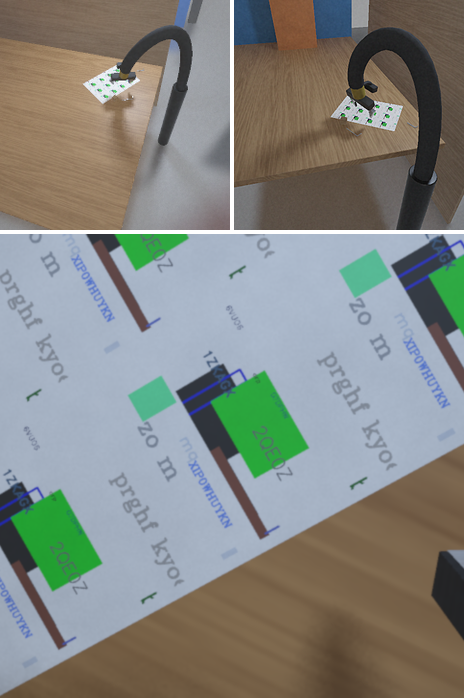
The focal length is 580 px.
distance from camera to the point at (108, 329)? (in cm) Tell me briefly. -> Approximately 15.5 cm.
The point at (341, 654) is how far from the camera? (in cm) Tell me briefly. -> Maybe 16.0 cm.
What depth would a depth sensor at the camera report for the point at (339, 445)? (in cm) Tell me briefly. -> Somewhere near 15.7 cm.
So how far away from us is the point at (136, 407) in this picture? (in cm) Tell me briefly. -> That's 15.6 cm.
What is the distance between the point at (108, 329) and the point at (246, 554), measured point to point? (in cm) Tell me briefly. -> Straight line: 7.2 cm.
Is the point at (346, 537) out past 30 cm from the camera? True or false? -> false
